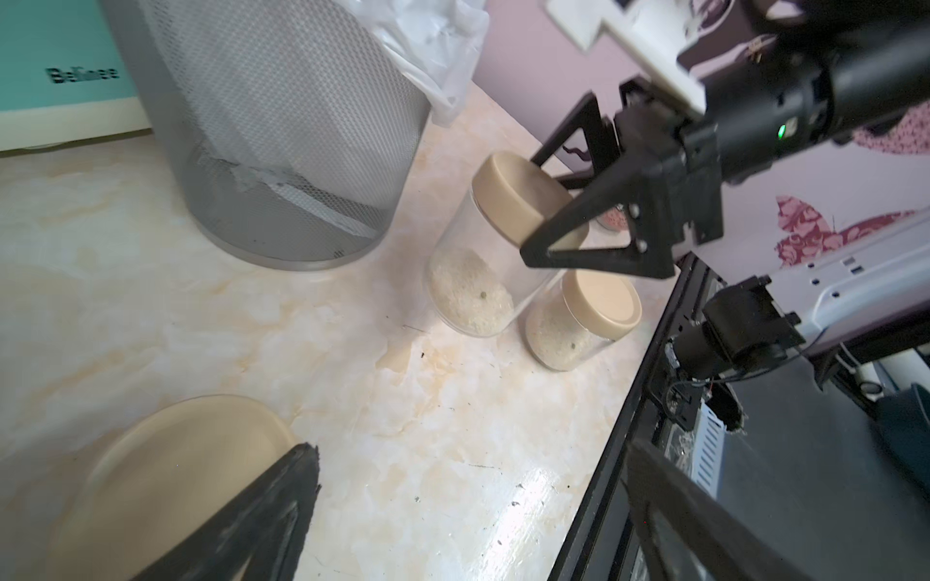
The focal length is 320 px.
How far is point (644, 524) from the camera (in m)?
0.083
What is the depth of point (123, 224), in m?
0.288
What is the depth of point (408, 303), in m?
0.358
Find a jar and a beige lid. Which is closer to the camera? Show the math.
Jar: pixel (482, 285), depth ≈ 21.8 cm
Beige lid: pixel (602, 299), depth ≈ 30.9 cm
Depths: 21.8 < 30.9
Answer: jar
